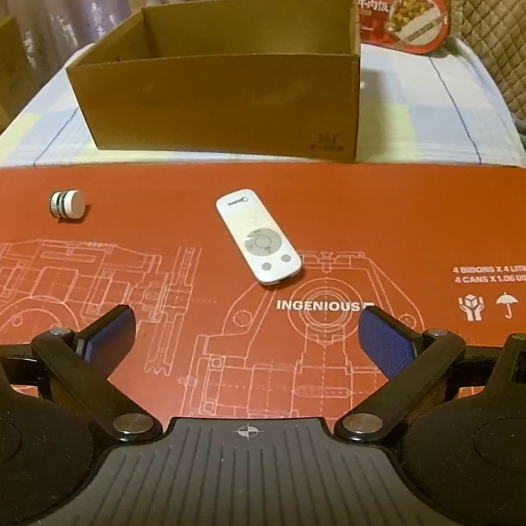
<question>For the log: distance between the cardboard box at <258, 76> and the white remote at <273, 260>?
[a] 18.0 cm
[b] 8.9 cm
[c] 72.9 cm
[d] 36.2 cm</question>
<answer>[a]</answer>
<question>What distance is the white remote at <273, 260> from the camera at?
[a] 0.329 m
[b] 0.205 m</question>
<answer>[a]</answer>
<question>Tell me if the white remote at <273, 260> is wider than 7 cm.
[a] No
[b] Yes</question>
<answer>[a]</answer>
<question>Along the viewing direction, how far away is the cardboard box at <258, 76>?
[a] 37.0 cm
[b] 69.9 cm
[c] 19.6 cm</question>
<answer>[a]</answer>
